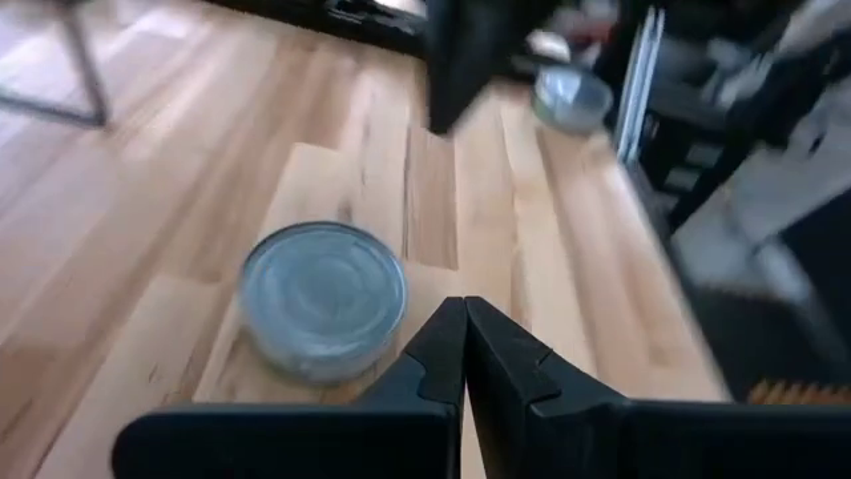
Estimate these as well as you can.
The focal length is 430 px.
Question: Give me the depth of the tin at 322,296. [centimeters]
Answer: 22.0 centimeters

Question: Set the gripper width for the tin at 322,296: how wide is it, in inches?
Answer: 3.3 inches

